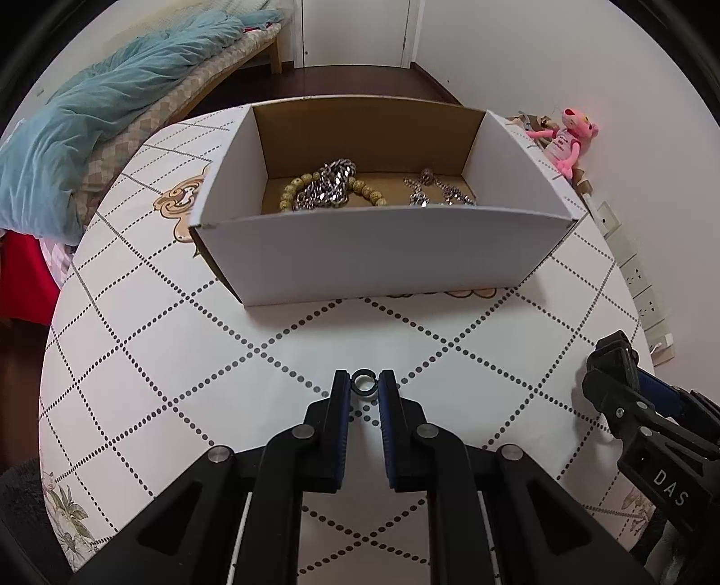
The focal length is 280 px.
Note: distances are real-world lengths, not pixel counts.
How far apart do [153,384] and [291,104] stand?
0.659ft

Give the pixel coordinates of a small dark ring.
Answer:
(363, 384)

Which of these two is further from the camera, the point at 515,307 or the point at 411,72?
the point at 411,72

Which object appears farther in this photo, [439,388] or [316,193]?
[316,193]

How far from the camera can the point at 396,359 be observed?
5.70 inches

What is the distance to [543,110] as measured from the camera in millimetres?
608

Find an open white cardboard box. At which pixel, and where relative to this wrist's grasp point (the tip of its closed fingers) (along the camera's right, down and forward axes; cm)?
(374,261), offset (0.6, -5.5, -0.3)

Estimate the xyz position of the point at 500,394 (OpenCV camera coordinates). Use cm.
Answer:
(7.9, 5.0, 13.8)

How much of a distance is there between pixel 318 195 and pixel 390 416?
0.16 m

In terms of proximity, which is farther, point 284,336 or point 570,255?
point 570,255

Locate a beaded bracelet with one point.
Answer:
(296, 186)

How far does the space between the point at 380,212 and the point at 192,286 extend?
0.14m

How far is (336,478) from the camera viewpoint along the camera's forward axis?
6.1 centimetres

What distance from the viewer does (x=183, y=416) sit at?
0.12 meters

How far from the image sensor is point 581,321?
16.3cm

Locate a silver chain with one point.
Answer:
[331, 185]

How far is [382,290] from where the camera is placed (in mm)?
156

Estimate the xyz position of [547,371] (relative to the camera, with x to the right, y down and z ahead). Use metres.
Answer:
(0.119, 0.042, 0.145)

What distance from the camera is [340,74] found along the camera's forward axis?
4.816 ft

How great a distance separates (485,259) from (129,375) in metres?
0.23

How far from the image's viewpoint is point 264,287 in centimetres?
13.7
